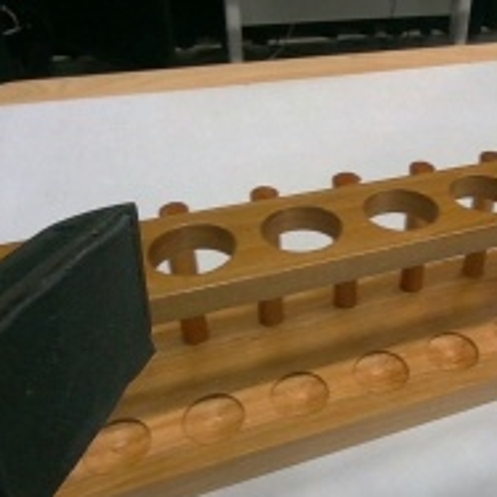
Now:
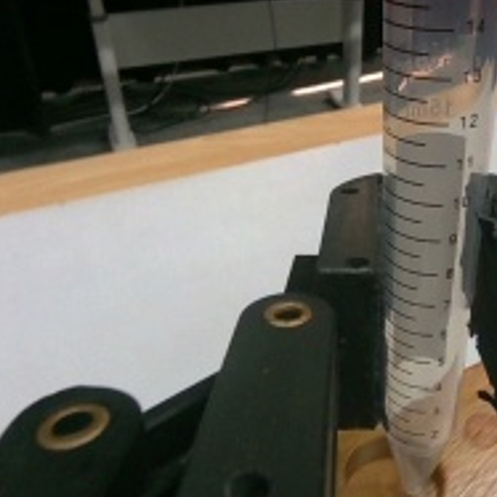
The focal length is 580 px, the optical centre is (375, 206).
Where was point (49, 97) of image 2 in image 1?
[176, 50]
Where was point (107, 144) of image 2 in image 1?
hidden
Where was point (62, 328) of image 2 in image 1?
[261, 158]
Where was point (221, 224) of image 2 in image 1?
[375, 108]
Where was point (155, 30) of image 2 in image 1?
out of view
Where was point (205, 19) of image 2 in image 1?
out of view
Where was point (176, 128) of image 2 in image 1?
hidden
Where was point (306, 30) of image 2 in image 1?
[417, 1]
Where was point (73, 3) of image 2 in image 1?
out of view
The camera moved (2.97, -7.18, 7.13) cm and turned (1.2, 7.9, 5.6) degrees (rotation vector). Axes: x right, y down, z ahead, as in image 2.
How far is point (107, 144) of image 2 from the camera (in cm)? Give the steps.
Match in image 1: hidden, so can't triangulate
Depth by eye ≈ 172.1 cm
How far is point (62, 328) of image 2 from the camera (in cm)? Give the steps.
Match in image 1: (261, 158)
Lens distortion: small
With the camera's turn undone = (261, 158) rotated by (-1.2, -7.9, -5.6) degrees = (172, 184)
Disparity in y = 184 - 328 = -144 px
Pixels from centre = 184 - 206 = -22 px
Depth = (focal length * move down - pixels from centre * move ahead) / disparity = (580 * (-7.18) - (-22) * 7.13) / (-144) = (-4164.4 - (-156.86)) / (-144) = -4007.54 / (-144) = 27.8 cm
